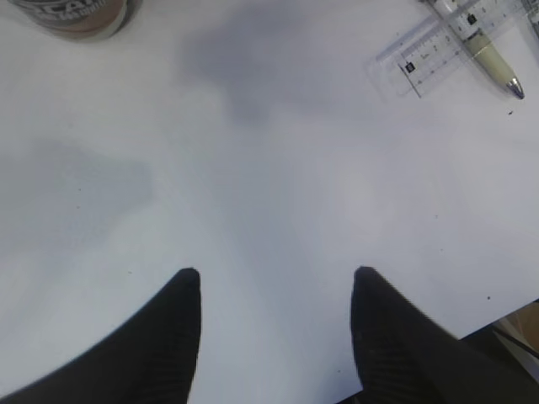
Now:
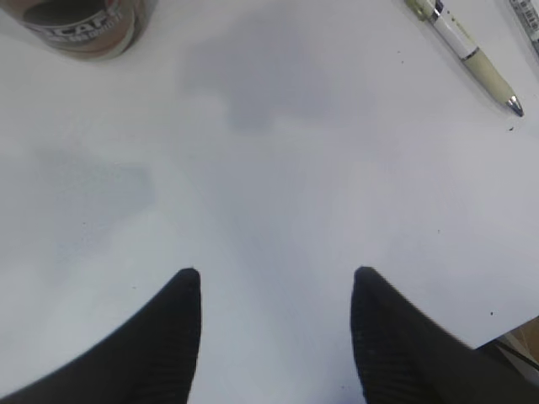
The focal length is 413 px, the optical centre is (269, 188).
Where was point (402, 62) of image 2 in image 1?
[401, 44]
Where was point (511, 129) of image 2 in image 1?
[511, 112]
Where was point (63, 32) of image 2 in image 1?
[53, 9]
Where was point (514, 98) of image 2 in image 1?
[514, 81]
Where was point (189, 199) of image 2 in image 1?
[186, 184]
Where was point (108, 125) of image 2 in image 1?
[101, 109]
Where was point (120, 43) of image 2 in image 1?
[113, 23]
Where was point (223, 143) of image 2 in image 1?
[220, 127]
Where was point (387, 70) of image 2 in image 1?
[387, 52]
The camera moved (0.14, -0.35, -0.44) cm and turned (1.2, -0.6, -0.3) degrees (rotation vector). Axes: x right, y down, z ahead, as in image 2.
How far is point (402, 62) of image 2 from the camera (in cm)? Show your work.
In image 1: (401, 44)
Lens distortion: small
Corrected for the turn = (401, 44) rotated by (-1.2, 0.6, 0.3) degrees = (406, 54)
Shift in y = 54 - 62 = -8 px, too small to triangulate
Estimated depth: about 26.5 cm
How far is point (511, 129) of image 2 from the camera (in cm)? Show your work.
In image 1: (511, 112)
Lens distortion: small
Corrected for the turn = (511, 112) rotated by (-1.2, 0.6, 0.3) degrees = (516, 122)
Shift in y = 122 - 129 = -7 px, too small to triangulate
Estimated depth: about 28.0 cm
